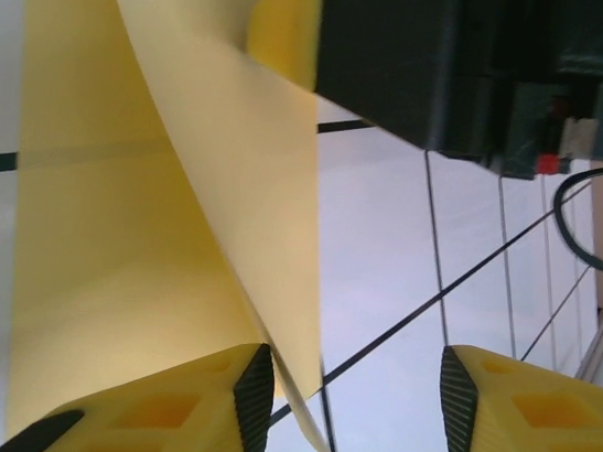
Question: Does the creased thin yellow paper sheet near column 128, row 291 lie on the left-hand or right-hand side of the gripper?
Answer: left

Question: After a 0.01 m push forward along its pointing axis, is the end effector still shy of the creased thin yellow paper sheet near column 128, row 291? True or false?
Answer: true

